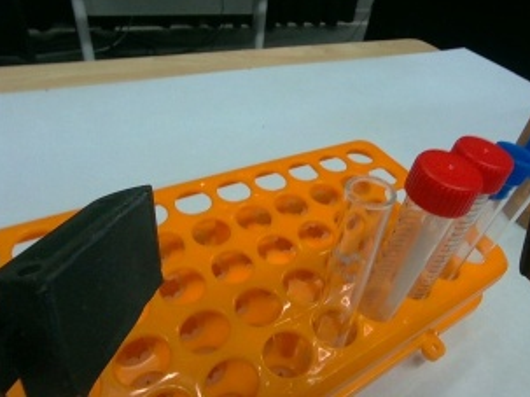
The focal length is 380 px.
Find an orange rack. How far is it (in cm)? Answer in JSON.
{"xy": [221, 340], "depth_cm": 14.3}
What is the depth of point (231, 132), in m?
0.330
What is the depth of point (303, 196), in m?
0.208
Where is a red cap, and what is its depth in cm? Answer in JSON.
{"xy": [445, 179], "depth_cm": 10.7}
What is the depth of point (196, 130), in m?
0.323
